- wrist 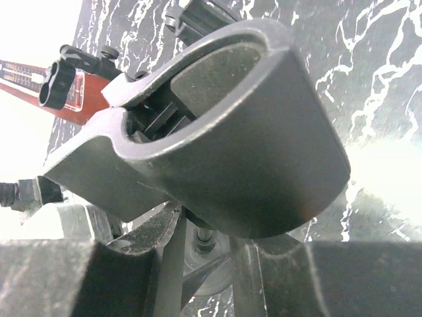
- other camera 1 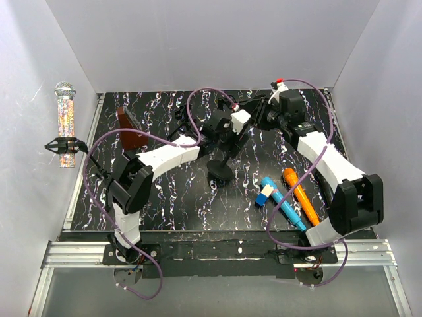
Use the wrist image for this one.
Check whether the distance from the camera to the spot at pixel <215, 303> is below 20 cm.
No
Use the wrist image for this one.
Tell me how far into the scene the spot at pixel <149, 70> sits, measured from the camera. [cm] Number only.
50.3
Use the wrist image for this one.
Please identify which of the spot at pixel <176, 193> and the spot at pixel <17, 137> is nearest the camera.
spot at pixel <176, 193>
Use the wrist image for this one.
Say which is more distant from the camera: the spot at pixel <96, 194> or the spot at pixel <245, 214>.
spot at pixel <96, 194>
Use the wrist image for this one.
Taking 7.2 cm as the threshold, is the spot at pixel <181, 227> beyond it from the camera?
Yes
